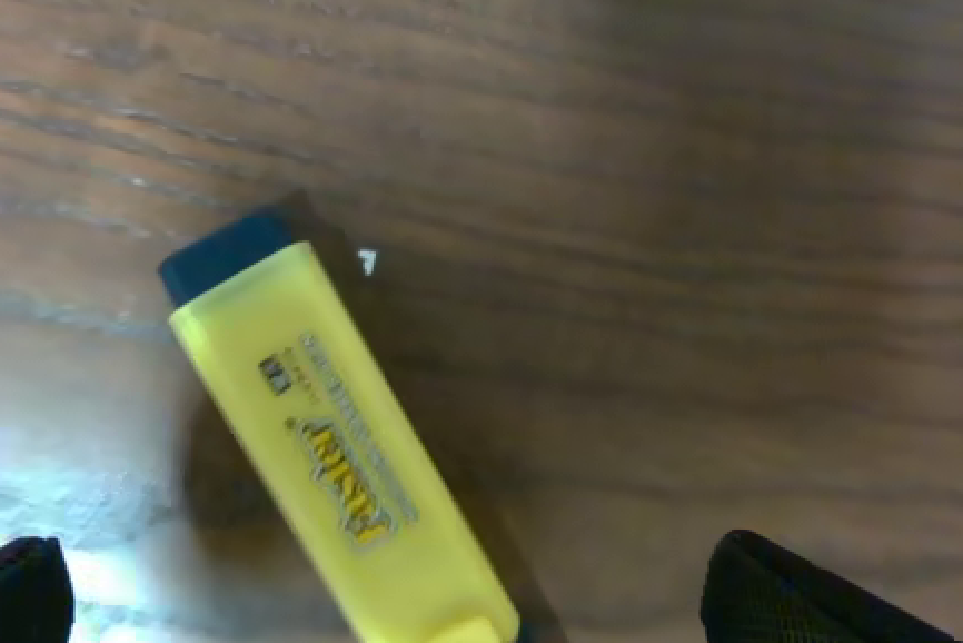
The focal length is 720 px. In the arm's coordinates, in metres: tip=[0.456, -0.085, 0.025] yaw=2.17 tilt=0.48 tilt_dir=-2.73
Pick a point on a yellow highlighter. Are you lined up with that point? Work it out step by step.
Yellow highlighter: at (319, 441)
Where the gripper would land: (364, 548)
Offset right in the picture ≈ -0.007 m
Offset up in the picture ≈ 0.017 m
Picture right, in the arm's axes = (cos(yaw), sin(yaw)) = (cos(2.17), sin(2.17)) = (-0.564, 0.826)
Picture up, in the arm's axes = (-sin(yaw), cos(yaw)) = (-0.826, -0.564)
Move = offset right × picture right + offset up × picture up = -0.007 × (-0.564, 0.826) + 0.017 × (-0.826, -0.564) = (-0.010, -0.015) m
Target = tip + move = (0.456, -0.085) + (-0.010, -0.015) = (0.446, -0.100) m
Distance to move = √((-0.010)² + (-0.015)²) = 0.018 m
Lined up (within 0.02 m)? 0.018 < 0.02, so yes
